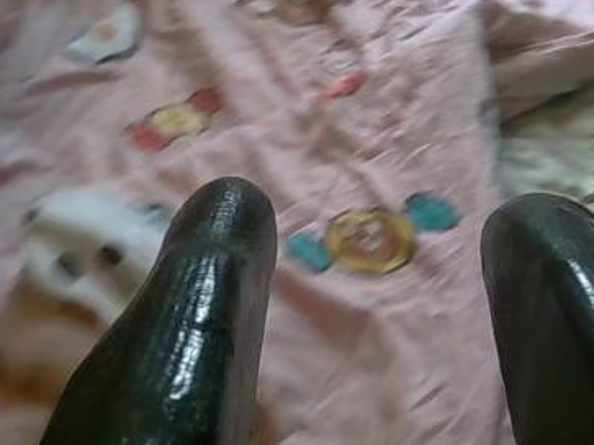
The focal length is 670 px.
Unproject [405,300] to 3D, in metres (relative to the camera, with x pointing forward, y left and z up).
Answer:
(0.512, -0.083, -0.060)

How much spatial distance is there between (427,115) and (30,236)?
366 millimetres

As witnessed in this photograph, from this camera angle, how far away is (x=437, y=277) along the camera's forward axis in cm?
52.0

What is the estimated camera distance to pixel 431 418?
0.44 m

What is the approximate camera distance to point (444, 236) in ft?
1.78

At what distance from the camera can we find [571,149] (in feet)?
2.25

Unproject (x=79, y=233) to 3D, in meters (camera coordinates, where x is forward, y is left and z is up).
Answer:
(0.482, 0.156, -0.007)

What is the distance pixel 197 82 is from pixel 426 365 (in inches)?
18.50

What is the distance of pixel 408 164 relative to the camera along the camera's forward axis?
1.979 feet

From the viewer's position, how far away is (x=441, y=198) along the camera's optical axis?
1.864ft

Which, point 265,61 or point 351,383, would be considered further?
point 265,61

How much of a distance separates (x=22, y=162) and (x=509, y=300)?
0.69 meters

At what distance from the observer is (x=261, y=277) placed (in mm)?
92

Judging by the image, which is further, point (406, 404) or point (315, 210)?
point (315, 210)

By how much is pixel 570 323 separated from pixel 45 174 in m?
0.69

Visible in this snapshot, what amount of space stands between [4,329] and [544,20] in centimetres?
64.7

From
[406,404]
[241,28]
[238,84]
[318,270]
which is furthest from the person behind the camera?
[241,28]

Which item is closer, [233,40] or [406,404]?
[406,404]

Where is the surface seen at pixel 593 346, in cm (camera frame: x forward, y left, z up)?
(6.5, -3.0, -1.2)

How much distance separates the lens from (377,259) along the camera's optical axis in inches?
21.40

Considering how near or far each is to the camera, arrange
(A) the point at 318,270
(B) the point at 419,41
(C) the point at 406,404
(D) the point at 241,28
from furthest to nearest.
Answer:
(D) the point at 241,28 > (B) the point at 419,41 > (A) the point at 318,270 > (C) the point at 406,404

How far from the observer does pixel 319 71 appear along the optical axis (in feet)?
2.62

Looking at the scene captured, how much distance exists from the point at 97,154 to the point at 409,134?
332mm
